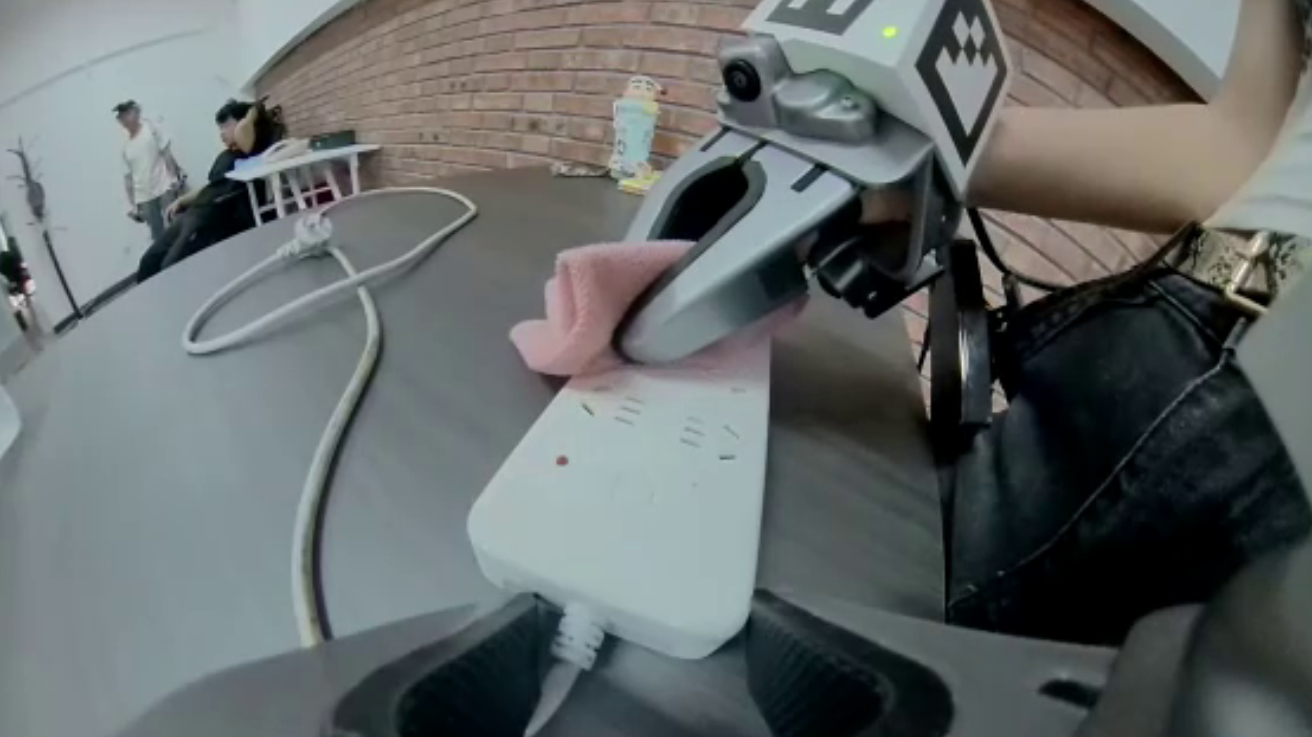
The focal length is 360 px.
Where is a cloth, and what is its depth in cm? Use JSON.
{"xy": [579, 323], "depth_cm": 12.5}
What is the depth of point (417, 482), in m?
0.13
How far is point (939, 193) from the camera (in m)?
0.09
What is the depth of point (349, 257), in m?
0.27
